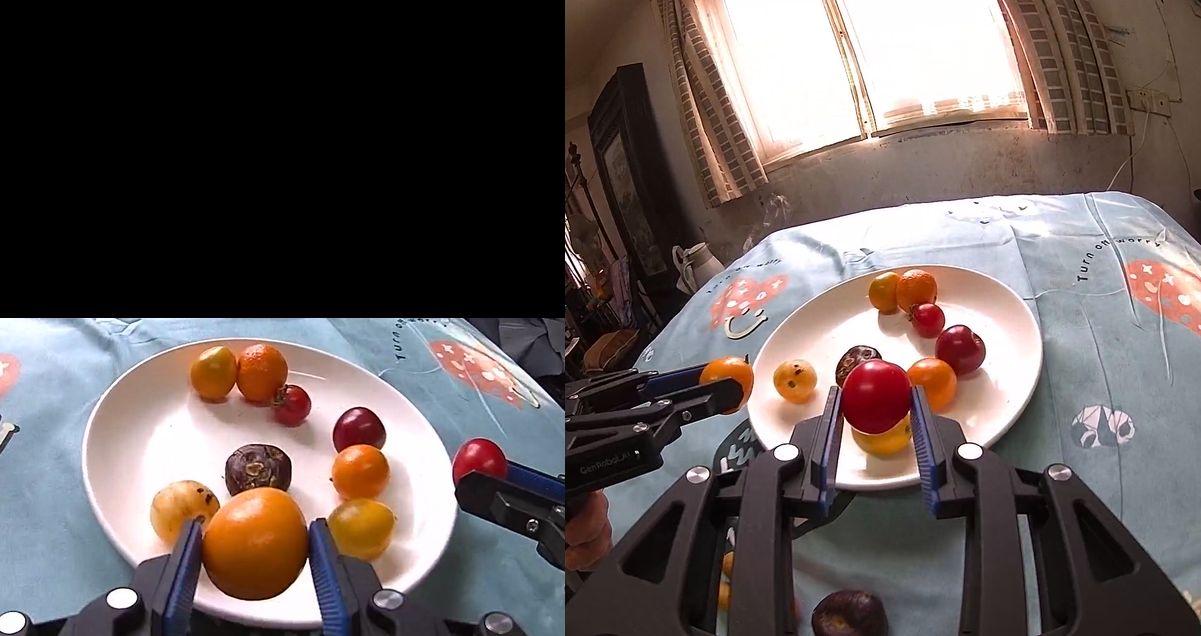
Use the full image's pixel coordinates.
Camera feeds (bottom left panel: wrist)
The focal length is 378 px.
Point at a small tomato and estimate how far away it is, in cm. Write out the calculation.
Location: (292, 404)
Opposite edges: (283, 425), (301, 387)
Size in pixels = √((301 - 283)² + (425 - 387)²) = 42 px
Actual size ≈ 3.2 cm
Depth = focal length · actual size / size in pixels = 378 · 3.2 / 42 = 28.8 cm
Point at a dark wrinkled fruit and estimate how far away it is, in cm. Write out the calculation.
Location: (257, 469)
Opposite edges: (225, 471), (290, 465)
Size in pixels = √((290 - 225)² + (471 - 465)²) = 65 px
Actual size ≈ 4.1 cm
Depth = focal length · actual size / size in pixels = 378 · 4.1 / 65 = 23.8 cm
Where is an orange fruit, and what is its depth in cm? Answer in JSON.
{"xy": [254, 543], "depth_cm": 10.8}
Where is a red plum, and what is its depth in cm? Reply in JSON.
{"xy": [359, 428], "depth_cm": 25.9}
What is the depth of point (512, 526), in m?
0.120
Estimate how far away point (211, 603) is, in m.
0.158
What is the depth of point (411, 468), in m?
0.269
